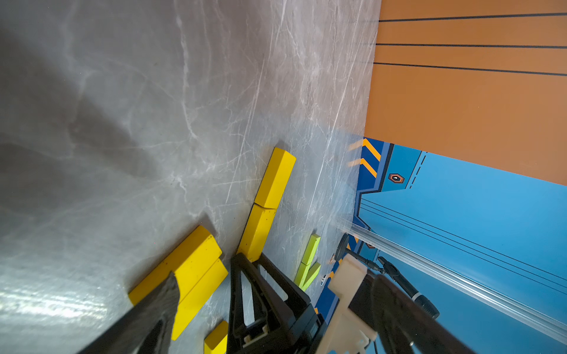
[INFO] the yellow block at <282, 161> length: 2.4 inches
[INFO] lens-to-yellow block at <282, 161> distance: 8.2 inches
